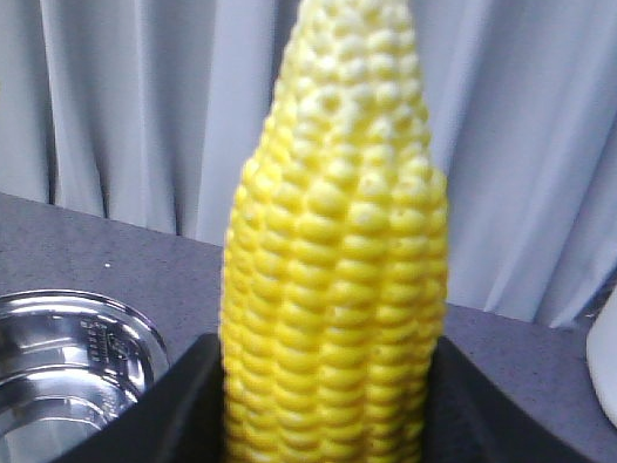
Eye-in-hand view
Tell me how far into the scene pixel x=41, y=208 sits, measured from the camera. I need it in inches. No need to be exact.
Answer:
About 35 in from the camera.
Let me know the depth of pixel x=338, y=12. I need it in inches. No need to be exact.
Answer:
Looks like 3 in.
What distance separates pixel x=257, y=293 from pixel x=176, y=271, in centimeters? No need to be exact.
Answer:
Around 74 cm, point to point.
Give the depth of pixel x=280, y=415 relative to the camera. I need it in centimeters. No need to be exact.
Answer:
Around 10 cm.
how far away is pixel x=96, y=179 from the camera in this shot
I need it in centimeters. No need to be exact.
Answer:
Maybe 88 cm.
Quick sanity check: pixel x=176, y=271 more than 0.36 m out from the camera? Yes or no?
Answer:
Yes
